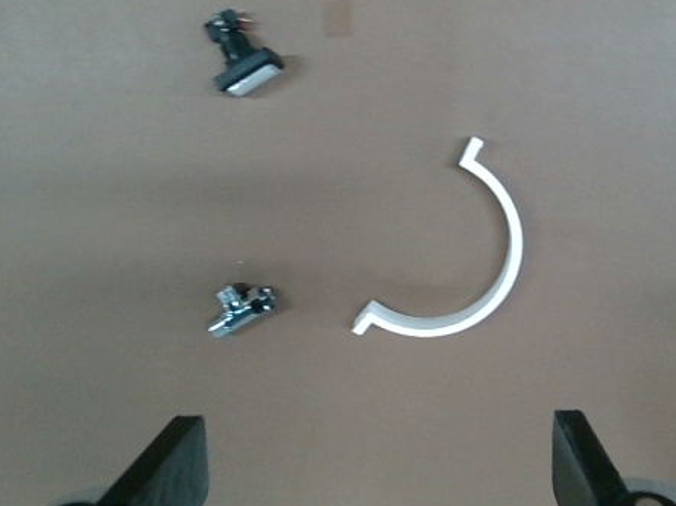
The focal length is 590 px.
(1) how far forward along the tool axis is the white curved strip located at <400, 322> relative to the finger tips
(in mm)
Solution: around 337 millimeters
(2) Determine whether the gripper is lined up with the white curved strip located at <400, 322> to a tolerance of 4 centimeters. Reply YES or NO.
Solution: NO
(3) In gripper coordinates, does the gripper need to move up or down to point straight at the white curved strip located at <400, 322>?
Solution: down
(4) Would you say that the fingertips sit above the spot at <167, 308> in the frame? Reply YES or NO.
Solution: NO
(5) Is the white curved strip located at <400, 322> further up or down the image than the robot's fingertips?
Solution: up
